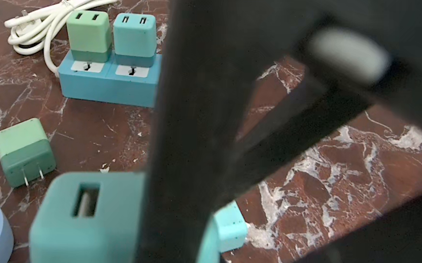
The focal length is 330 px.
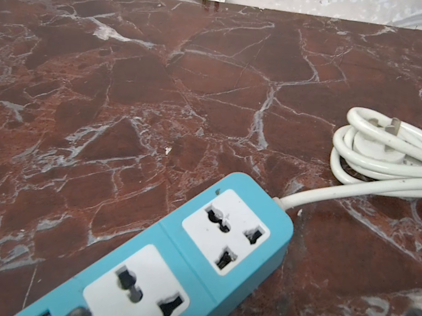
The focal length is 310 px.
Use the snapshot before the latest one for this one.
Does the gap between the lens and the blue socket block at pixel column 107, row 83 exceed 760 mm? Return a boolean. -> False
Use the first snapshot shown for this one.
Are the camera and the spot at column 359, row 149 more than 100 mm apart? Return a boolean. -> True
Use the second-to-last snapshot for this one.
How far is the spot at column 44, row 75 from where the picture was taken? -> 352 mm.
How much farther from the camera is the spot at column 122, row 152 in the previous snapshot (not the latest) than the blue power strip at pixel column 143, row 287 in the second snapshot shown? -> 154 mm.
